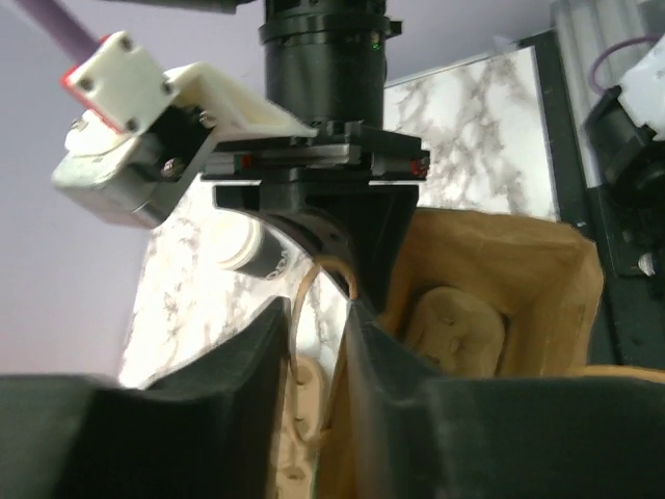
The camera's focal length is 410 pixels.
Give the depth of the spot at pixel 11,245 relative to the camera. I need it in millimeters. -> 590 millimetres
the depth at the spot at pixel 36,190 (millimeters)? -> 627 millimetres
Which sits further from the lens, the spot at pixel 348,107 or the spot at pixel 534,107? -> The spot at pixel 534,107
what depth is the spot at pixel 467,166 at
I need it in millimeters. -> 546 millimetres
